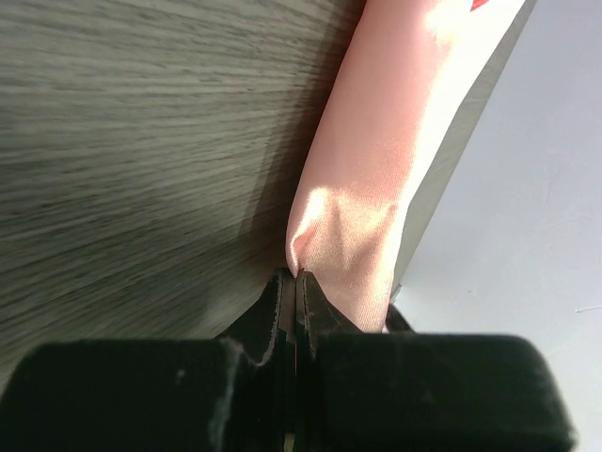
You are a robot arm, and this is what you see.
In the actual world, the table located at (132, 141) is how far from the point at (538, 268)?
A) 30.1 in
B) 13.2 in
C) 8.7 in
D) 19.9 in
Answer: A)
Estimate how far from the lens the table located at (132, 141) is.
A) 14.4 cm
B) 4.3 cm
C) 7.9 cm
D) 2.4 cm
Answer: C)
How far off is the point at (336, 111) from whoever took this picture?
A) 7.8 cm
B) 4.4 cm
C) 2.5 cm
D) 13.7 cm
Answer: D)
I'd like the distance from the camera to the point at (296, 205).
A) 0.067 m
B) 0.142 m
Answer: B)
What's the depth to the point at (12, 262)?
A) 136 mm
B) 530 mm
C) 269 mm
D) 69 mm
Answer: D)
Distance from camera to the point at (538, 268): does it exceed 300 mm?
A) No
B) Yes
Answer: B)
